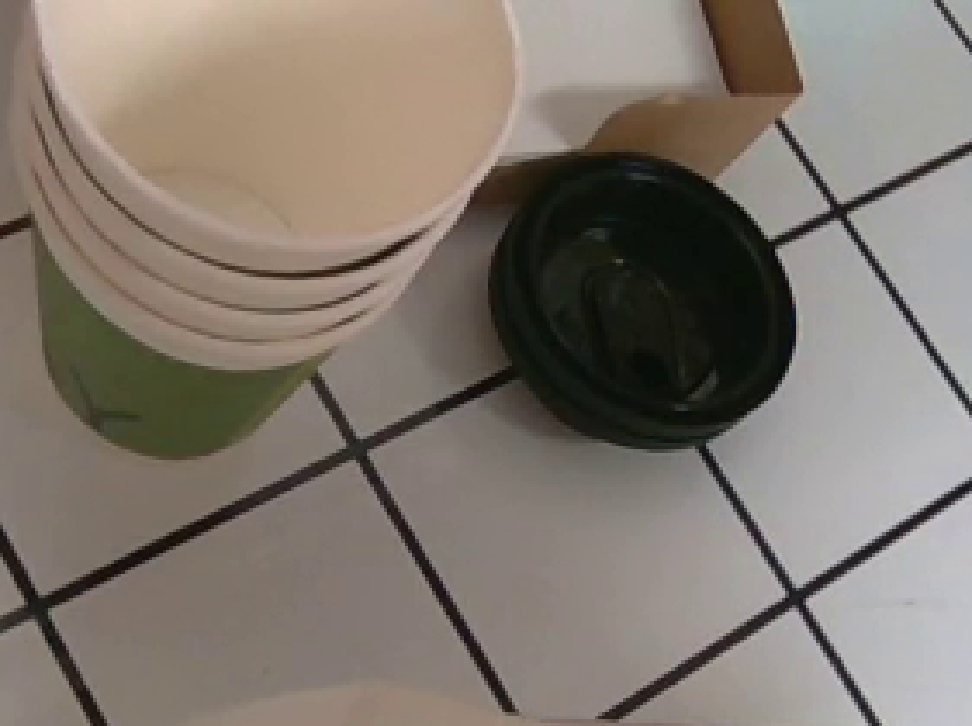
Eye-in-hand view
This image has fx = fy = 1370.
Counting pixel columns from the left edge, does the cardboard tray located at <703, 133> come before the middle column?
no

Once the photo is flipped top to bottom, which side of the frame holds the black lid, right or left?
right

